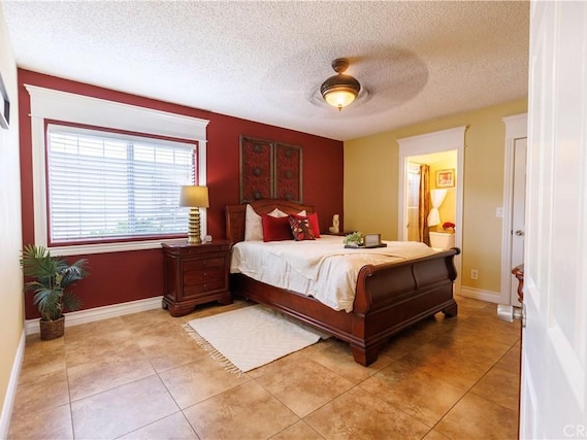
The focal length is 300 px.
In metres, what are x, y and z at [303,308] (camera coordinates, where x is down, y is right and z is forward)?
(0.82, 0.09, 2.78)

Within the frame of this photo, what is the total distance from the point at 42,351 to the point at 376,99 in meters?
3.98

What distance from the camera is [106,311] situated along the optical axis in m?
3.20

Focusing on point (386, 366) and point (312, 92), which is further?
point (312, 92)

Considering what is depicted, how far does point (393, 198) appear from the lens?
15.8 feet

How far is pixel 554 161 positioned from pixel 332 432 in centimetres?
163

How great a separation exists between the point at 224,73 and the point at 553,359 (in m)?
3.04

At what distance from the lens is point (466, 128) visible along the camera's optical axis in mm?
3977

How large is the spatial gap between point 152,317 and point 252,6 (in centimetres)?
304

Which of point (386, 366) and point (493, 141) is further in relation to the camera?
point (493, 141)

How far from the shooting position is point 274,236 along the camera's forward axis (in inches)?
154

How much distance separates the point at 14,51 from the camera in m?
2.42

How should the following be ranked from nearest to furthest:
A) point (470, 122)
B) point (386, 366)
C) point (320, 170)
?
point (386, 366) → point (470, 122) → point (320, 170)

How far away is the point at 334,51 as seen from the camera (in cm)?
242

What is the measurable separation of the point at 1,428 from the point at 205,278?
2.08m

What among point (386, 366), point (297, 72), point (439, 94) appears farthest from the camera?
point (439, 94)

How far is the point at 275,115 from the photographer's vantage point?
412 cm

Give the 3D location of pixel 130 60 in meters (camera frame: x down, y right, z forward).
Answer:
(-1.39, -1.41, 2.59)

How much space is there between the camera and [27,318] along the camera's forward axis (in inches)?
110

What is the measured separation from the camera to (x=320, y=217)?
5309mm

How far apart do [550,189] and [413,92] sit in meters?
3.07

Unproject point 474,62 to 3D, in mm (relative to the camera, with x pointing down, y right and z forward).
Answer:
(-1375, 1573, 2630)

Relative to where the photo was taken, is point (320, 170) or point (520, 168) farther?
point (320, 170)
